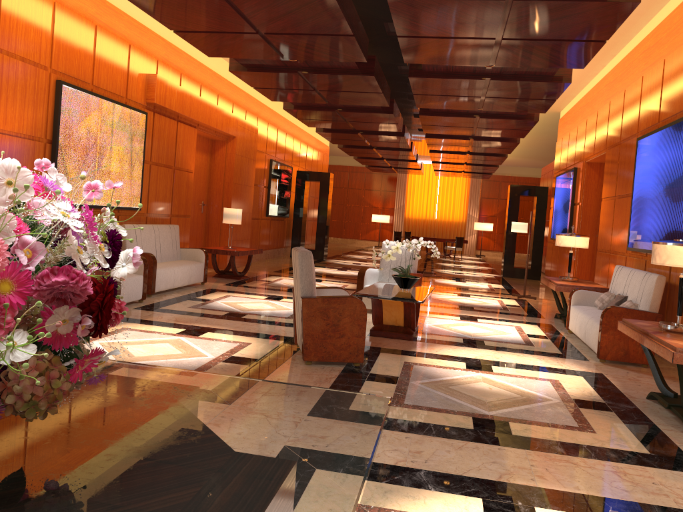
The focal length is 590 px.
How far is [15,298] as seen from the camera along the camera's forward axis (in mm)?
1002

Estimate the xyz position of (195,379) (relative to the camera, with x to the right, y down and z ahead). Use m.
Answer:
(-0.44, 0.44, 1.79)

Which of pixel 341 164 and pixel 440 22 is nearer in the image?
pixel 440 22

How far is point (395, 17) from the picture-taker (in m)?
5.84

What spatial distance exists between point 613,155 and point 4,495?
929 centimetres

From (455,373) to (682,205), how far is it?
299 centimetres

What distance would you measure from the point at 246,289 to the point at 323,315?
15.5 ft

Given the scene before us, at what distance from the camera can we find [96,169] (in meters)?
7.61

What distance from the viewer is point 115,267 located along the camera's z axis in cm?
132

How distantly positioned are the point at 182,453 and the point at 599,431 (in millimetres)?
3428

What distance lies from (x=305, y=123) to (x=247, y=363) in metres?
8.89

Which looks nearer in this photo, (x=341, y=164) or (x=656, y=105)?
(x=656, y=105)

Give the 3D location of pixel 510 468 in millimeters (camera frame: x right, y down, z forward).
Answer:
(904, 1262, 3159)

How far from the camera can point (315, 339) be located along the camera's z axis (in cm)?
494

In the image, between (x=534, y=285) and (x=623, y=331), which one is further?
(x=534, y=285)

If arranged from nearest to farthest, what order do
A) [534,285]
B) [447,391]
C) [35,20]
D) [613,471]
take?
[613,471], [447,391], [35,20], [534,285]

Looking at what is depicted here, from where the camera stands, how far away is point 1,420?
1346mm

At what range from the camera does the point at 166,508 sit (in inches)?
40.0

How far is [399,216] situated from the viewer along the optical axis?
2778 centimetres

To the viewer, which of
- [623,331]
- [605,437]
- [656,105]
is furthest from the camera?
[656,105]

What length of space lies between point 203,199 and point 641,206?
26.4 ft

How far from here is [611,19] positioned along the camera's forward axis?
17.9 ft

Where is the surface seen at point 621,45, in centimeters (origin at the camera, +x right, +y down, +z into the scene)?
(421, -282, 889)
